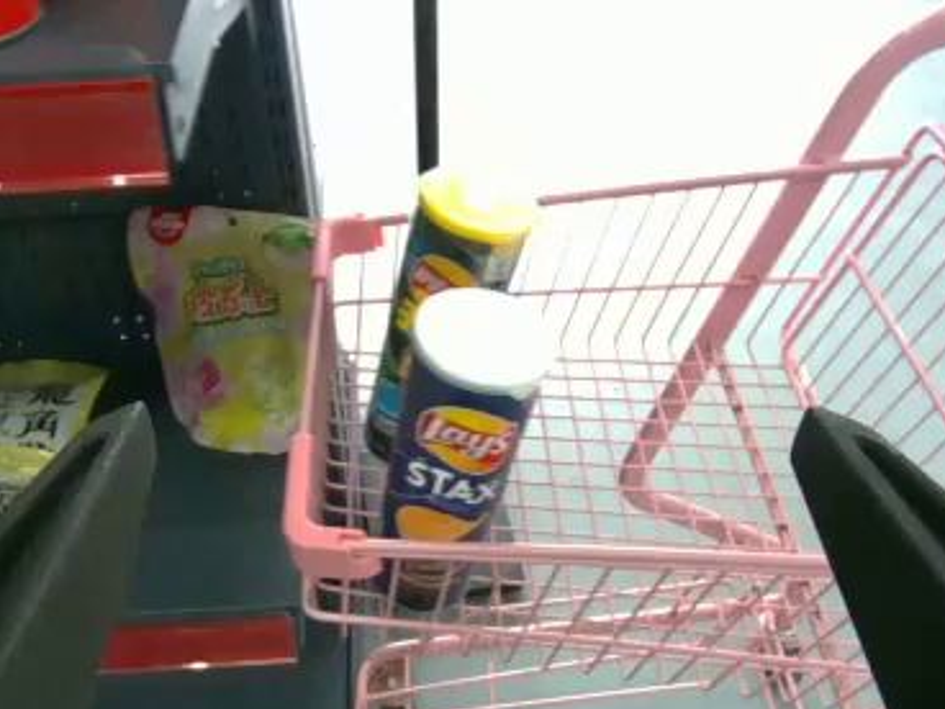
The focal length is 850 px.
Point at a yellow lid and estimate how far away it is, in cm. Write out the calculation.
Pixel: (478, 209)
Endpoints: (420, 189), (531, 230)
Apparent size = √((531 - 420)² + (230 - 189)²) = 118 px
True size ≈ 6.5 cm
Distance from the camera = focal length × true size / apparent size = 850 × 6.5 / 118 = 46.8 cm
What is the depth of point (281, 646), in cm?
65.7
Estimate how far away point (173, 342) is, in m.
0.713
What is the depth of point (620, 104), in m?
2.369
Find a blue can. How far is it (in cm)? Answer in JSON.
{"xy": [468, 384], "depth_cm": 37.8}
